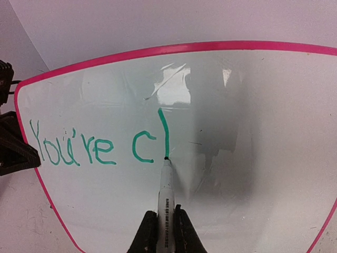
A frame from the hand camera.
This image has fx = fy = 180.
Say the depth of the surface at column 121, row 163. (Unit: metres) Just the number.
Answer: 0.150
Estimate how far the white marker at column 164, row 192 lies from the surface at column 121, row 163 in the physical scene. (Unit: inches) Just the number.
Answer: 2.3
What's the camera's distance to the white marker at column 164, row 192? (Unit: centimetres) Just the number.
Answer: 10.6
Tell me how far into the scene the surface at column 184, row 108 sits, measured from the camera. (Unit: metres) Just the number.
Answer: 0.122
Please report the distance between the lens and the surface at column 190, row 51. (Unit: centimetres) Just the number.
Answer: 10.8
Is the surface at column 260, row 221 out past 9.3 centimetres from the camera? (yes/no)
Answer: yes
